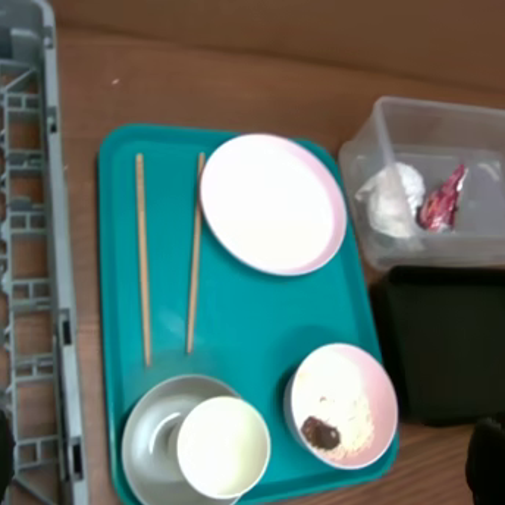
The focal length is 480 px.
How far in front of the end effector tip, along its axis, is the white cup located at (x=219, y=439)?

20.7 cm.

Which way is the pink bowl located at (x=320, y=367) from the gripper, left or right?

Right.

Given the gripper's current pointing direction, how far ahead of the fingertips is the chopstick located at (x=197, y=237)?

42.1 cm.

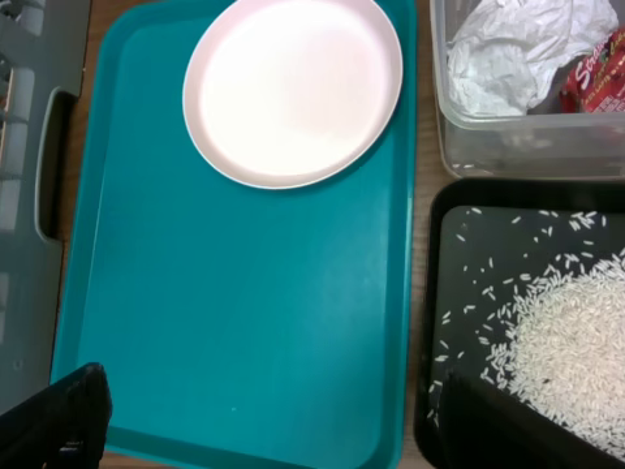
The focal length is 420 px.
How far in front of the end effector tip, along its axis, is the red wrapper located at (x=621, y=77)?

22.8 cm.

Which way is the black tray located at (x=616, y=199) from the gripper, left or right?

Right.

Given the gripper's current pointing direction, how far ahead of the fingertips is the black tray located at (x=616, y=199)?

19.1 cm.

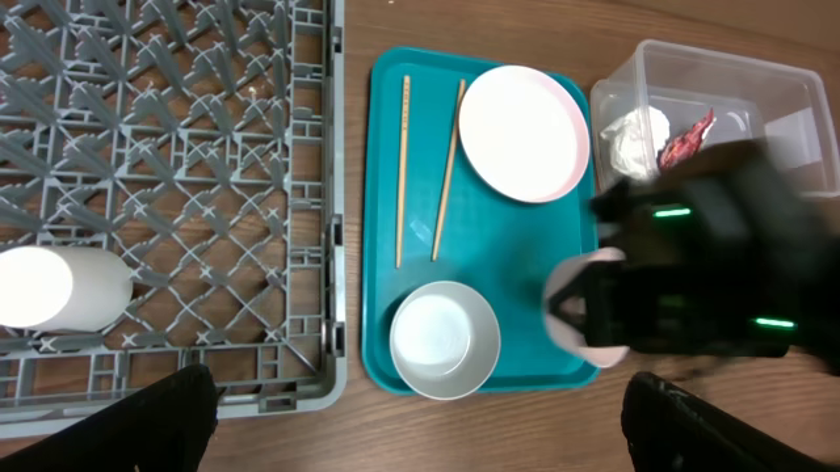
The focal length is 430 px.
How far in front of the end effector tip, along its axis, is the white cup located at (x=66, y=283)?

18.8 cm.

Which way is the white cup located at (x=66, y=283) from the gripper, left or right?

Left.

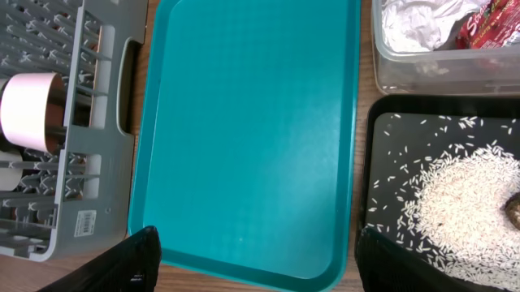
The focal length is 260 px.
How far in front of the end effector tip, along its axis, is the red wrapper located at (x=490, y=31)?

22.0 cm.

Which way is the black tray located at (x=499, y=108) from the gripper, left or right?

Right.

